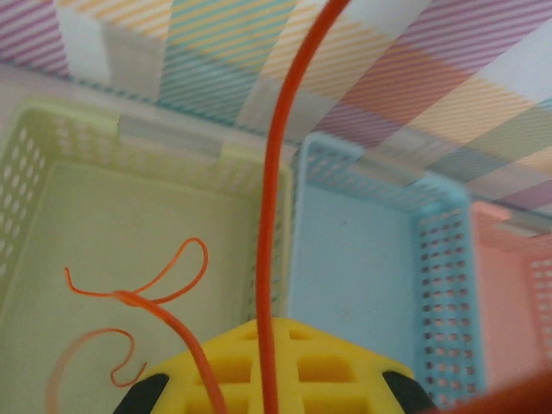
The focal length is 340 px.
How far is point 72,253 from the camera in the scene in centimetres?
28.3

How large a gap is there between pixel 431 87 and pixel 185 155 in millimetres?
240

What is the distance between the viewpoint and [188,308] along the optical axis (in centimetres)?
30.5

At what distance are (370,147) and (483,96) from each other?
0.131 metres

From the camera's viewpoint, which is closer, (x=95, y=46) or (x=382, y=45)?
(x=382, y=45)

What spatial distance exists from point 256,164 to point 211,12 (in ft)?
0.407

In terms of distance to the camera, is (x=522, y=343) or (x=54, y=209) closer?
(x=54, y=209)

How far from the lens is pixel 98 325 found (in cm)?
27.5

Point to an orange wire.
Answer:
(276, 172)

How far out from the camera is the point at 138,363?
0.278 meters

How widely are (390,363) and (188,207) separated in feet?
0.940

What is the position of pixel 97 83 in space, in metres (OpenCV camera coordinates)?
(-0.180, -0.129, 0.347)

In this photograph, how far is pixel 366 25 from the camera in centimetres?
26.5

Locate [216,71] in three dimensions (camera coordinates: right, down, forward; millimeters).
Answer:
(-52, -131, 323)

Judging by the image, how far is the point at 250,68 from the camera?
12.47 inches

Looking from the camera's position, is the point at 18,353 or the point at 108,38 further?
the point at 108,38

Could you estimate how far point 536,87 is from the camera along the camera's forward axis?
31.2 centimetres

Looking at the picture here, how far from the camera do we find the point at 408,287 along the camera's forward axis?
15.90 inches
